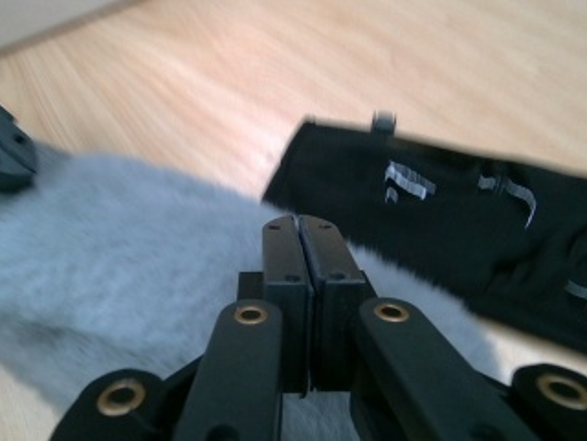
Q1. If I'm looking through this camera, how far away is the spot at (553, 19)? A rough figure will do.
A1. approximately 31 cm

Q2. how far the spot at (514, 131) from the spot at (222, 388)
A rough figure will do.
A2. approximately 25 cm

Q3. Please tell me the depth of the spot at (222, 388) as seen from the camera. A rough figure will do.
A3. approximately 5 cm

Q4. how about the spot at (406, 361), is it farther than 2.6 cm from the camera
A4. yes

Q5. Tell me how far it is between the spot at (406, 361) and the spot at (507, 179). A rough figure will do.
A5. approximately 18 cm

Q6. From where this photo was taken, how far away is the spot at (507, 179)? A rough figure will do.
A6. approximately 21 cm

